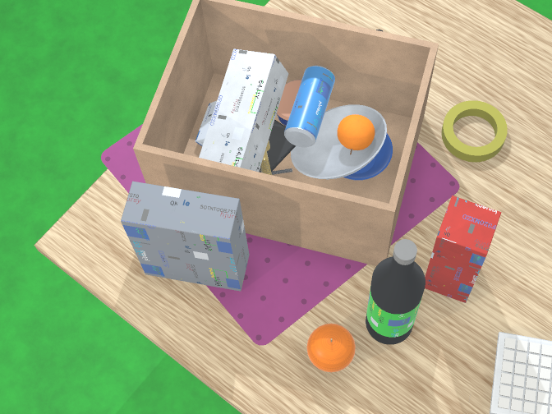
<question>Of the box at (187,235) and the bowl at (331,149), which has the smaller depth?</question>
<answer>box</answer>
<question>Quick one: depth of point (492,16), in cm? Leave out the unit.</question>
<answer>173</answer>
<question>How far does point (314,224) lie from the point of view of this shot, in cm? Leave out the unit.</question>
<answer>144</answer>
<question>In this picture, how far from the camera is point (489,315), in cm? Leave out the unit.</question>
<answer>148</answer>
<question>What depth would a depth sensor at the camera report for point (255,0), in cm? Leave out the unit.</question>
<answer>261</answer>
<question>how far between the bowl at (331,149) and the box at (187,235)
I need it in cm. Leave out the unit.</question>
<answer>35</answer>
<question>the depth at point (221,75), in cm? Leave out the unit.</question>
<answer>169</answer>
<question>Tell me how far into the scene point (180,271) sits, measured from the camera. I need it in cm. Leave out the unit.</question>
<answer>148</answer>
